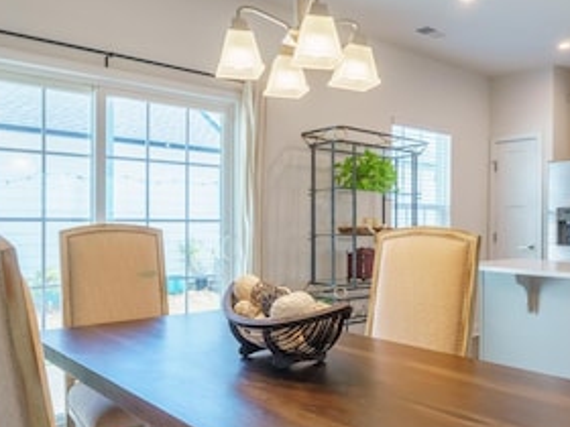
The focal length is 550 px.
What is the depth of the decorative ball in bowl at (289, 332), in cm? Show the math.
Edge pixels: (222, 300), (349, 319)
Physical span ≈ 33.6 cm
Apparent span = √((349 − 222)² + (319 − 300)²) = 128 px
Distance from the camera = focal length × physical span ÷ apparent span = 550 × 33.6 ÷ 128 = 144.4 cm
